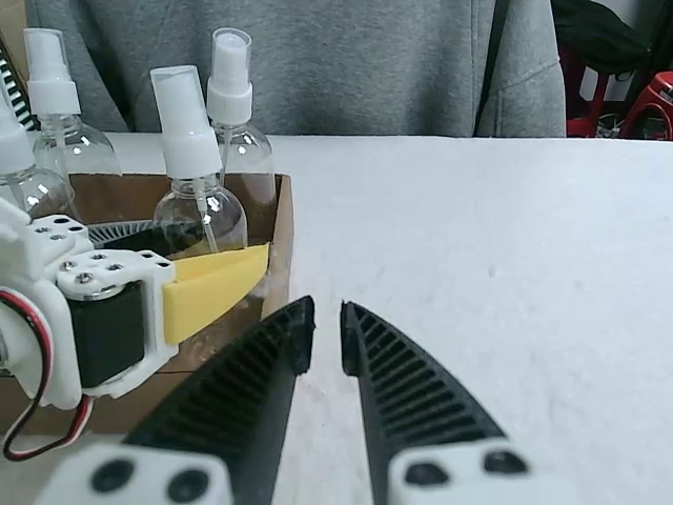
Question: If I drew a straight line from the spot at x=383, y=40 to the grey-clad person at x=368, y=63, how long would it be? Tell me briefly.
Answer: They're about 2.6 centimeters apart.

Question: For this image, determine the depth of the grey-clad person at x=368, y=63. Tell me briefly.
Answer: Roughly 48.0 centimeters from the viewpoint.

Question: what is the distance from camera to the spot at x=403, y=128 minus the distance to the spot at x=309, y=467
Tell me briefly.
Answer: By about 31.3 centimeters.

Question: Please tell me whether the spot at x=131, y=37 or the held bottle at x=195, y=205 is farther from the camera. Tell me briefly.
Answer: The spot at x=131, y=37, I'd say.

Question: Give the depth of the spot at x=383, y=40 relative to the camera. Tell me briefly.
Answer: Approximately 46.8 centimeters.

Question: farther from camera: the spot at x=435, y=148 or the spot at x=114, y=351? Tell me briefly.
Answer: Farther: the spot at x=435, y=148

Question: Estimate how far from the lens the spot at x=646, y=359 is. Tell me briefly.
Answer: It's 28.5 centimeters away.

